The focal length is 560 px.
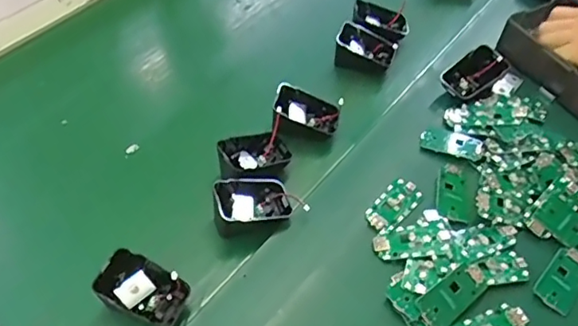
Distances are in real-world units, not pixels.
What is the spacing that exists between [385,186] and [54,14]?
480 millimetres

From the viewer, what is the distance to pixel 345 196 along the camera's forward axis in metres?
0.52

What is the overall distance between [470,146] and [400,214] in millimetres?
117

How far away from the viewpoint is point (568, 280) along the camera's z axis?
0.48m

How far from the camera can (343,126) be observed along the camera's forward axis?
68.7 cm

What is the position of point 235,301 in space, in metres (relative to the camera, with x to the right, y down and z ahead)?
(-0.043, 0.112, 0.450)

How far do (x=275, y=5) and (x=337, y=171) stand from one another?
0.31 m

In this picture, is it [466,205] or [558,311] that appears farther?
[466,205]

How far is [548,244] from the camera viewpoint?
50.0 cm

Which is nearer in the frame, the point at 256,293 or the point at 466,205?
the point at 256,293

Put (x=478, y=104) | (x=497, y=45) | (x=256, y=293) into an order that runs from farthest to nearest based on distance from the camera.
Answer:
(x=497, y=45), (x=478, y=104), (x=256, y=293)

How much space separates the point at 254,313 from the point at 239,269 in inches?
1.89

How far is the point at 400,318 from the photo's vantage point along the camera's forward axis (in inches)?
17.75

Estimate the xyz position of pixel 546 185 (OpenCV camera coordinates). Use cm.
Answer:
(24.6, 2.1, 53.3)

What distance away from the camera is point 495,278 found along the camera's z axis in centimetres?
47.5

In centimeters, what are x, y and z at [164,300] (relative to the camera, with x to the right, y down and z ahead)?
(-10.0, 11.1, 44.8)

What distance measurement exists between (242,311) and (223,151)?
15.6cm

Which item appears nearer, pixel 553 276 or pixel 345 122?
pixel 553 276

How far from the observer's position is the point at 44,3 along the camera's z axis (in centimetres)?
71.9

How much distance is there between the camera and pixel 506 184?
52.6cm

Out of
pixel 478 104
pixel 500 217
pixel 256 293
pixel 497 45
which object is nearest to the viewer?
pixel 256 293

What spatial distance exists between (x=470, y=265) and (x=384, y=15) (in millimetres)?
363

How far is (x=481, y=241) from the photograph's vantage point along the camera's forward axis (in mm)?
497
